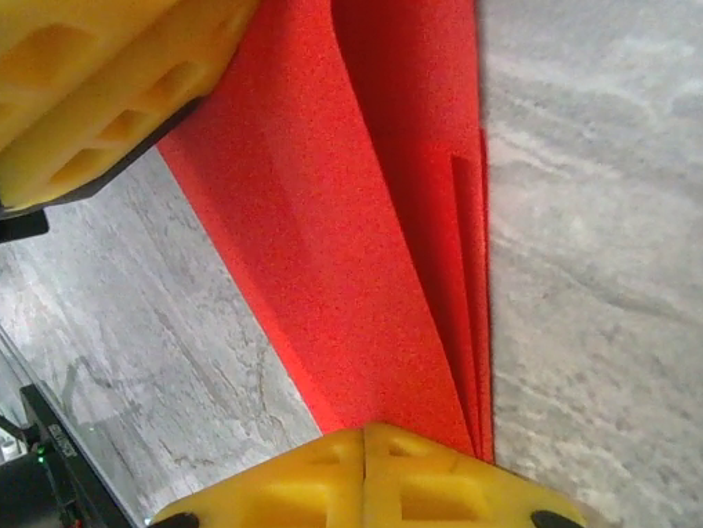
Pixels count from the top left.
What's the distance to the spot at (532, 185) from the camera position? Measure in centimeters. No need to be exact. Roughly 6cm
What's the distance to the spot at (547, 326) from the camera position? Measure in centimeters. No need to be exact. Roughly 6cm
What distance is the spot at (348, 343) from the camera at? Measure in centimeters. No need to be exact. Roughly 9cm
Depth to the spot at (116, 391), please. Measure in centimeters. No need to be exact. Roughly 23cm
the depth at the spot at (343, 8)? Measure in centimeters. No need to be exact. Roughly 7cm
From this vantage point, how far off is the spot at (387, 167)? Measure in centimeters. No need to be exact. Roughly 7cm
How far does the camera sit from the spot at (554, 147)? Measure in centimeters. No need to be exact. Roughly 6cm
